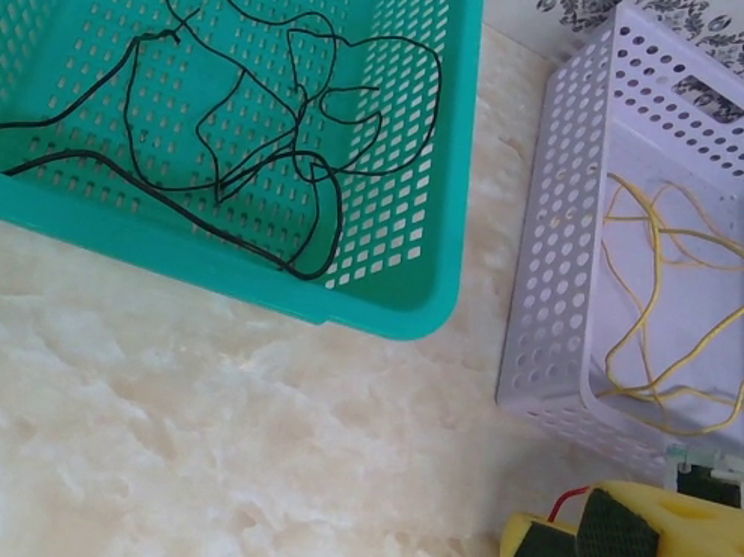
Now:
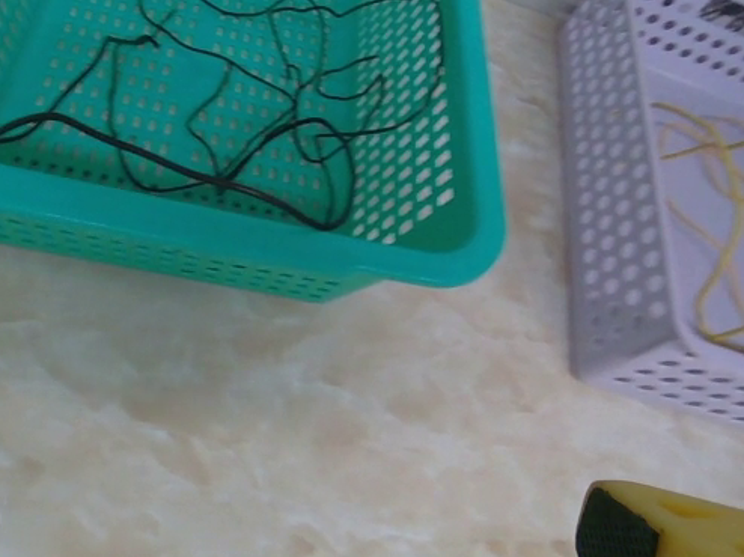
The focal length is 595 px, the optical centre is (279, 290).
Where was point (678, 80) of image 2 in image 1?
[644, 140]
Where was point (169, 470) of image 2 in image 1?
[142, 444]
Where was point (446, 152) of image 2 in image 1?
[422, 211]
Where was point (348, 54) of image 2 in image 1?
[353, 78]
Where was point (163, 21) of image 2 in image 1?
[187, 17]
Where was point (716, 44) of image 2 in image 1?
[682, 116]
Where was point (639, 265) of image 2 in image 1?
[565, 324]
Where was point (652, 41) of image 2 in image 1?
[629, 102]
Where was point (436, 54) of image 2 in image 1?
[430, 113]
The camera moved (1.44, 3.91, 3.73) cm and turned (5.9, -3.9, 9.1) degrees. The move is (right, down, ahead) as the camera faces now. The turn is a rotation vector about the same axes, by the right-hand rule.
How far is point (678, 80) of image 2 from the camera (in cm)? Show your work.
In image 1: (644, 140)
Lens distortion: small
Corrected for the turn = (644, 140) rotated by (-5.9, 3.9, -9.1) degrees = (667, 139)
Disparity in y = 139 - 80 = 59 px
Pixels from centre = 139 - 290 = -151 px
Depth = (focal length * move down - pixels from centre * move ahead) / disparity = (595 * 3.91 - (-151) * 3.73) / 59 = (2326.45 - (-563.23)) / 59 = 2889.68 / 59 = 49.0 cm
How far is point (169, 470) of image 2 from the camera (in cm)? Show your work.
In image 1: (142, 444)
Lens distortion: small
Corrected for the turn = (142, 444) rotated by (-5.9, 3.9, -9.1) degrees = (211, 526)
Disparity in y = 526 - 470 = 56 px
Pixels from centre = 526 - 290 = 236 px
Depth = (focal length * move down - pixels from centre * move ahead) / disparity = (595 * 3.91 - 236 * 3.73) / 56 = (2326.45 - 880.28) / 56 = 1446.17 / 56 = 25.8 cm
